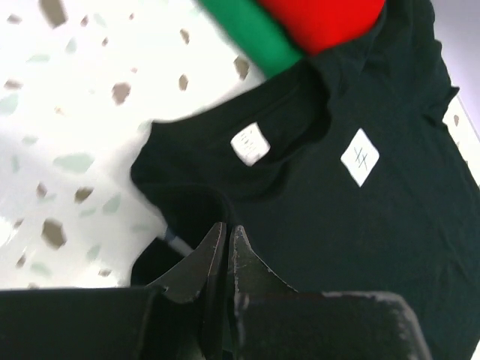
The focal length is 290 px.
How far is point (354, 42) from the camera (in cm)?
25.3
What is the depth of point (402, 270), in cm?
39.7
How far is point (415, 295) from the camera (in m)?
0.41
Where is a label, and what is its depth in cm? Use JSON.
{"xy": [250, 145], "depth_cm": 27.4}
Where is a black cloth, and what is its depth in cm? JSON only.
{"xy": [400, 232], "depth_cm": 39.0}
